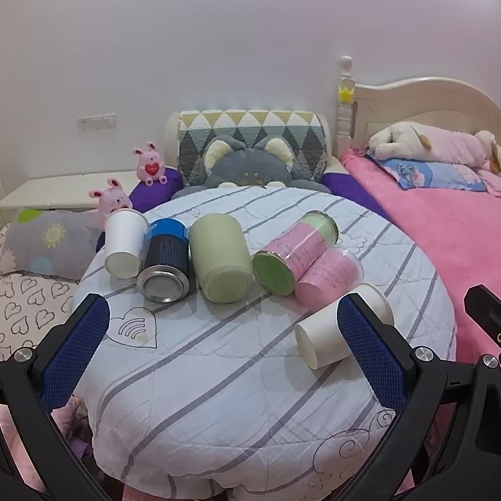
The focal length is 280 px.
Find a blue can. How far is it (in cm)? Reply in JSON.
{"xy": [164, 282], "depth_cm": 30.8}
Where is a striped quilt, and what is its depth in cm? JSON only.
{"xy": [204, 399], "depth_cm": 21.4}
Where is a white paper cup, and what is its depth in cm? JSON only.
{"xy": [127, 225], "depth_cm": 37.3}
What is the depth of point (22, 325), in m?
0.732
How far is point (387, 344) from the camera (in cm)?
7.0
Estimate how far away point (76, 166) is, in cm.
145.4
